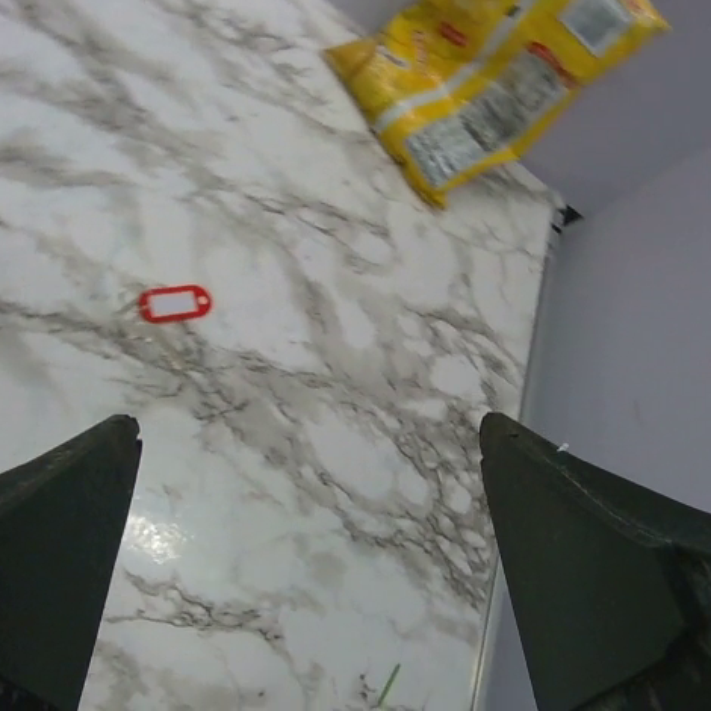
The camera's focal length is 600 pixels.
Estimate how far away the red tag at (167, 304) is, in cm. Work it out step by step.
Actual size ≈ 4.8 cm
Opposite edges: (137, 307), (211, 300)
Size in pixels = √((211 − 137)² + (307 − 300)²) = 74 px
Depth = focal length × actual size / size in pixels = 600 × 4.8 / 74 = 38.9 cm
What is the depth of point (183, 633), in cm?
32.8
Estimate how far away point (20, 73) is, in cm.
37.0
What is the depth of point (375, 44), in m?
0.504
